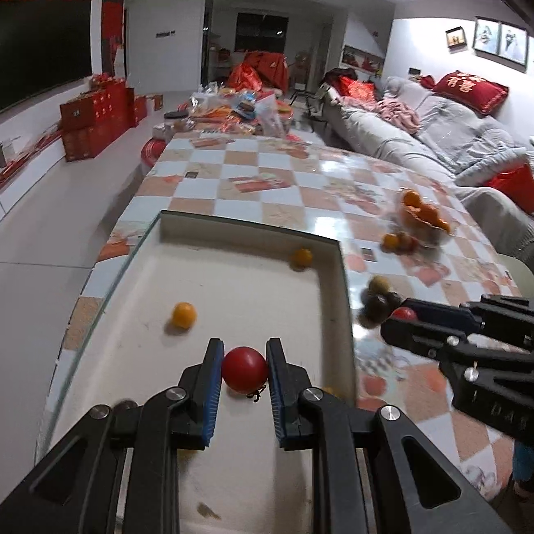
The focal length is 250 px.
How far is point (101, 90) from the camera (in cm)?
142.3
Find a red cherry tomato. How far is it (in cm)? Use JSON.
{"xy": [243, 366], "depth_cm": 10.6}
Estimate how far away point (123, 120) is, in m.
1.982
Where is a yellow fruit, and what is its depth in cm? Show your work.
Pixel: (184, 314)
Opposite edges: (181, 327), (187, 302)
Size in the image = √((187 - 181)² + (327 - 302)²) = 26 px
Real size ≈ 2.2 cm
Depth = focal length × real size / size in the image = 250 × 2.2 / 26 = 21.2 cm
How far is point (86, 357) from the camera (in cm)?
16.7
